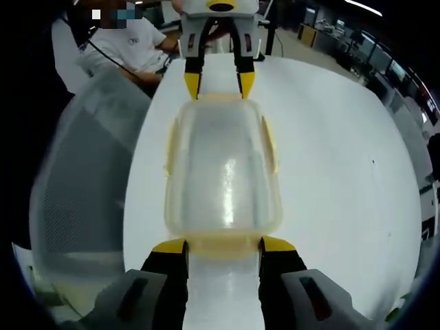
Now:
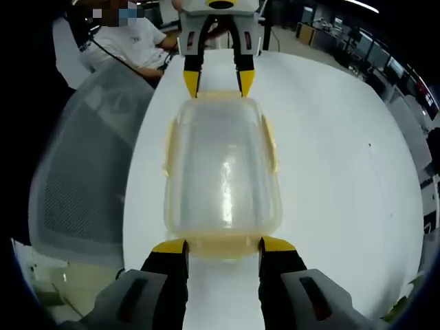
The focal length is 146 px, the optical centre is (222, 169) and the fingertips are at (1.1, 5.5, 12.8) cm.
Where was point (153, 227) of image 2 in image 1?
[153, 229]
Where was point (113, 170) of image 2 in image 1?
[113, 177]
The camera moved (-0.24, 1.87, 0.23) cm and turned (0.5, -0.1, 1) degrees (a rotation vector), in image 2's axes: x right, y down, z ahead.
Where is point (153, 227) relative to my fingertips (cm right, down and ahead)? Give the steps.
Same point in image 1: (153, 229)
Lens distortion: too large to triangulate
Estimated depth ~ 19.9 cm
Right of the camera ~ -10.8 cm
Down from the camera ~ 9.2 cm
Offset = (right, down, depth) - fingertips = (-10.8, 9.2, 19.9) - (1.1, 5.5, 12.8) = (-11.9, 3.7, 7.1) cm
Between the fingers? no
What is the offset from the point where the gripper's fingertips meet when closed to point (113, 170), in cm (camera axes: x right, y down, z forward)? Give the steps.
Same point in image 1: (113, 177)
Lens distortion: too large to triangulate
Estimated depth ~ 23.2 cm
Right of the camera ~ -21.5 cm
Down from the camera ~ 0.2 cm
Offset = (right, down, depth) - fingertips = (-21.5, 0.2, 23.2) - (1.1, 5.5, 12.8) = (-22.6, -5.3, 10.4) cm
Between the fingers? no
